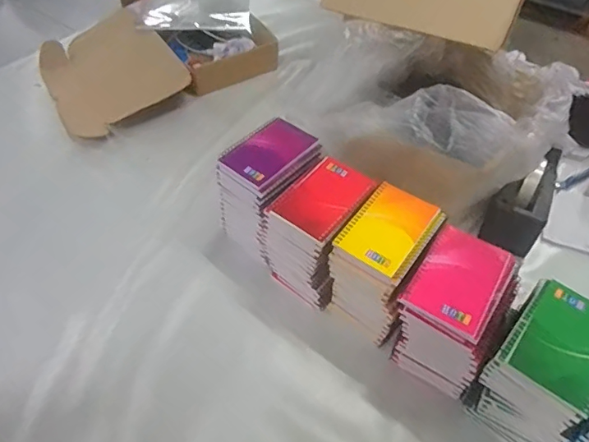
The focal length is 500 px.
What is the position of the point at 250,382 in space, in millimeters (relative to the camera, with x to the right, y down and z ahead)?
(-59, 215, 677)

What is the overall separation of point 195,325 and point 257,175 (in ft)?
0.776

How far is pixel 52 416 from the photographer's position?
641 millimetres

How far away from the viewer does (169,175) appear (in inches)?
36.16

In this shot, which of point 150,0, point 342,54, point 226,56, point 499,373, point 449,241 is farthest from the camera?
point 150,0

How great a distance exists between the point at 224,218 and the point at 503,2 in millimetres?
570

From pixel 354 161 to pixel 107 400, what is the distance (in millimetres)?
471

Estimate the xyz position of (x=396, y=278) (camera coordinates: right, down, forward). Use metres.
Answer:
(0.118, 0.067, 0.595)

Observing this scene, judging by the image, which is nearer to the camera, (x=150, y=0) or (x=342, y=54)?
(x=342, y=54)

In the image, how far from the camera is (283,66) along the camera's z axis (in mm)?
1160

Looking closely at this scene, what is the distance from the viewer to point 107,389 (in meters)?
0.670

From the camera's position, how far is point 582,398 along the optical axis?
0.513m

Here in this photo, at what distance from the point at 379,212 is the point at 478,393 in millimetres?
241

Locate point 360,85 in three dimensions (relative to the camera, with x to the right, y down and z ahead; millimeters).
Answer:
(106, -220, 801)

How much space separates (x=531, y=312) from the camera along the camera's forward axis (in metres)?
0.570

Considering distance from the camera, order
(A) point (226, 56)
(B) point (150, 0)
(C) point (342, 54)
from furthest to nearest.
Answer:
(B) point (150, 0) > (A) point (226, 56) > (C) point (342, 54)

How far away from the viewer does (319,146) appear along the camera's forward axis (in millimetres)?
731

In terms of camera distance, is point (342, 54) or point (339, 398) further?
point (342, 54)

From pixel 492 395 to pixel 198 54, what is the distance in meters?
0.953

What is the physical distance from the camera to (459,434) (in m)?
0.651

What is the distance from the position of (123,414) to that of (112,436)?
0.094 ft

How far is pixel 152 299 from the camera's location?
2.450 feet

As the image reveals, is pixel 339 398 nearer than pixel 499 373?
No
